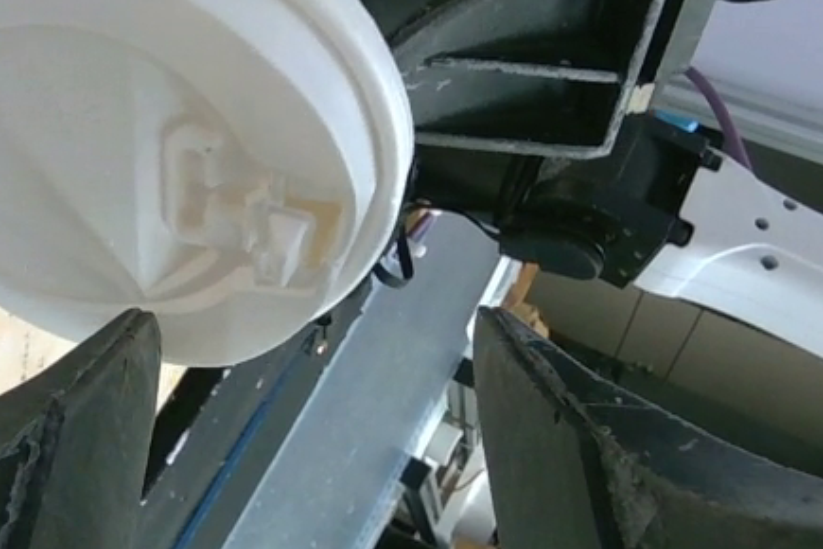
Input: What's the fingertip-to-target distance if the target is the white sip lid located at (148, 112)?
Output: 49 millimetres.
